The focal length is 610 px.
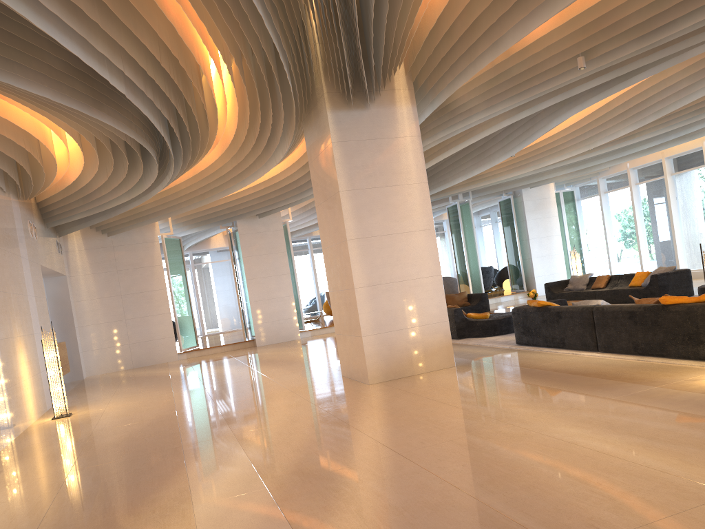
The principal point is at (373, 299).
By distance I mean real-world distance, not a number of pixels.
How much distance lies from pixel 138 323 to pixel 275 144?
8671mm

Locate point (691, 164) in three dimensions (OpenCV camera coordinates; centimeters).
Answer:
(873, -372, 1677)

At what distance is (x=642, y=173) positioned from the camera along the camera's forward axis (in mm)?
18431

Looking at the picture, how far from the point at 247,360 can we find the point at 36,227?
195 inches

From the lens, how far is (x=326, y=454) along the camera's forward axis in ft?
15.9

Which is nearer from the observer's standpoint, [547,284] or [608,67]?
[608,67]

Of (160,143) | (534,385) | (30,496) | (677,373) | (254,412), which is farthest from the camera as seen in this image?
(160,143)

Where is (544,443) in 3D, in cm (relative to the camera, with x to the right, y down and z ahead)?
(120, 101, 428)

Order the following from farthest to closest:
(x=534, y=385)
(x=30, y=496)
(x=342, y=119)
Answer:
1. (x=342, y=119)
2. (x=534, y=385)
3. (x=30, y=496)

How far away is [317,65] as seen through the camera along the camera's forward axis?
7680 mm

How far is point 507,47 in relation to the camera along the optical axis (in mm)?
6419

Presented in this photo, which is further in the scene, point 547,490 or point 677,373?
point 677,373

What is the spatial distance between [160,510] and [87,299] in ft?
43.1

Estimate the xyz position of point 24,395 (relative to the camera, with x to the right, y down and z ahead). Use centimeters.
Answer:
(-503, 138, 880)

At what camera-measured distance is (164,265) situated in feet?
76.8

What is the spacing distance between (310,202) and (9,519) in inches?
548

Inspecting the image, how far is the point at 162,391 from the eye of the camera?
10.4m

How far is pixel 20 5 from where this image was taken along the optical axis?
423cm

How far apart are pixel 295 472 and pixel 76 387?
10.7 m

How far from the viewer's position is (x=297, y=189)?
1420 cm

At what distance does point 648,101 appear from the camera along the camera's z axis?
1101cm

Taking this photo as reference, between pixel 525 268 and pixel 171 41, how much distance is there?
52.5 ft

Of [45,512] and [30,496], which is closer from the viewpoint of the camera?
[45,512]
